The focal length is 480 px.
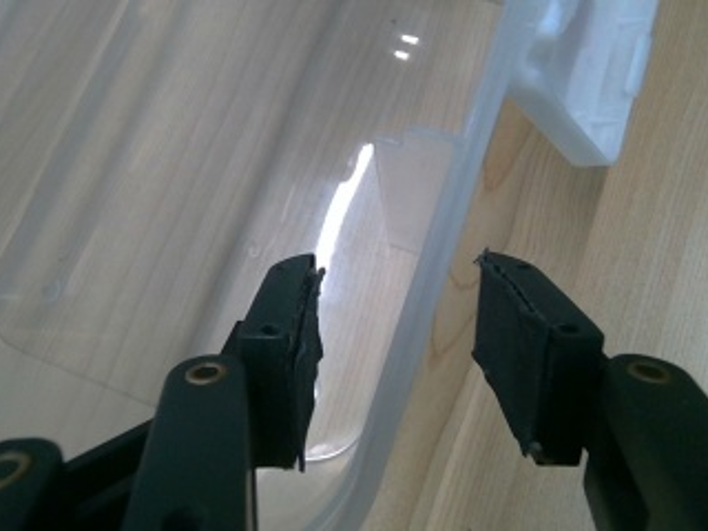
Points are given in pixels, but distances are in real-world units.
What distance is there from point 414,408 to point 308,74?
0.150 m

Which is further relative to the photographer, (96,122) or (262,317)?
(96,122)

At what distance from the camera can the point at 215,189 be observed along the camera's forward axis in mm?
208

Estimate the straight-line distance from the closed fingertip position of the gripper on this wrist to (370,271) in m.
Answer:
0.080

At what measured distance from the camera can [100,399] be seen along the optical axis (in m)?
0.193

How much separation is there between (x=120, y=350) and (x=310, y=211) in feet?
0.320

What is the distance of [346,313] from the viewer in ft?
0.627

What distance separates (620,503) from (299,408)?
0.158ft

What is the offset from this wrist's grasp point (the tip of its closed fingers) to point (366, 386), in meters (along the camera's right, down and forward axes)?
(-0.004, 0.039, 0.071)

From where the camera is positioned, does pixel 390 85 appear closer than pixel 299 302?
No

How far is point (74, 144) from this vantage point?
8.64 inches

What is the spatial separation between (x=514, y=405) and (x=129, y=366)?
16.5 cm

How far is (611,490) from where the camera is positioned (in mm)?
67

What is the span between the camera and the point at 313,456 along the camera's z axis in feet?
0.594

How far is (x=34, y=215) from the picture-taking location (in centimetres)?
21.4

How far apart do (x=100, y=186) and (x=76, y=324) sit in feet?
0.202

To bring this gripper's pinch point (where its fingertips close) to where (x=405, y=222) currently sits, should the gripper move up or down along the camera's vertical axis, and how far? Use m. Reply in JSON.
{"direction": "up", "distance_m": 0.025}

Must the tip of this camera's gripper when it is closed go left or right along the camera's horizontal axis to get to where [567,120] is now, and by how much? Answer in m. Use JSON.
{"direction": "right", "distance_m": 0.048}

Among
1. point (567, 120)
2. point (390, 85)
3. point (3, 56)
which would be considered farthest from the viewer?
point (3, 56)

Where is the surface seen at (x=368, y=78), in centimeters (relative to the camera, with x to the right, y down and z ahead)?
(0.6, -8.2, 21.1)

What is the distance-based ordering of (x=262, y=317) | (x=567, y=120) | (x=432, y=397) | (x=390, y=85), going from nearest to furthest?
(x=262, y=317)
(x=567, y=120)
(x=432, y=397)
(x=390, y=85)

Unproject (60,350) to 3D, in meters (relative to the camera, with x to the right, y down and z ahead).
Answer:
(-0.123, 0.036, 0.199)

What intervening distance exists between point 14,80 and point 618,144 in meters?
0.264

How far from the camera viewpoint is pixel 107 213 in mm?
211

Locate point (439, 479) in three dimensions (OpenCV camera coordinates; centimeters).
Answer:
(3.1, 7.8, 17.5)

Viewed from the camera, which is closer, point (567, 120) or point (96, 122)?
point (567, 120)

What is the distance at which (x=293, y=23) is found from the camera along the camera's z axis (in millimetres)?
221
